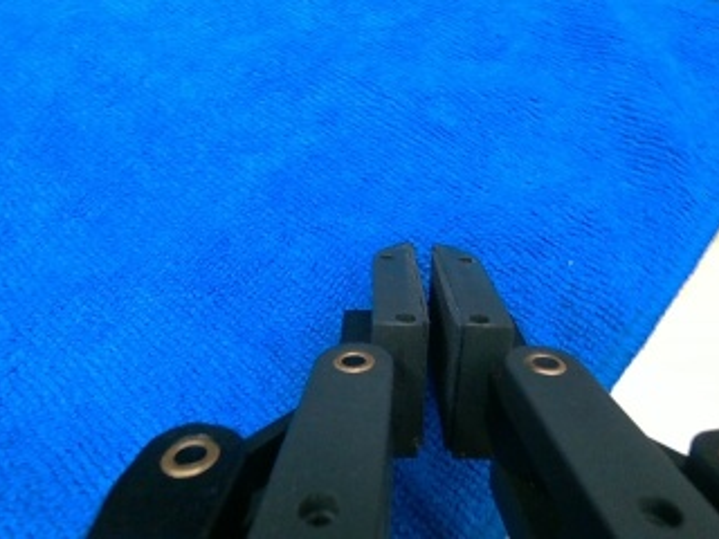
Q: distance between the towel near column 187, row 169 and pixel column 138, row 290? Tell me briefly.
Answer:
About 4.2 centimeters.
Give me the range from the camera to pixel column 387, row 385. Tell me briefly.
Answer:
I'd estimate 6.5 centimeters.
What distance separates the towel near column 187, row 169 from the camera? Tell me briefly.
Answer:
Roughly 15.4 centimeters.
Is distance camera to pixel column 138, row 290 smaller than 6 centimeters? Write 1 for yes and 0 for no.
Answer:
0
Along the viewing direction, how far away is pixel column 598, row 90? Tell me briefly.
Answer:
About 14.7 centimeters.
Estimate how far from the lens pixel column 286, row 59 is. Tell me briefly.
Answer:
Pixel column 286, row 59 sits about 16.7 centimeters away.
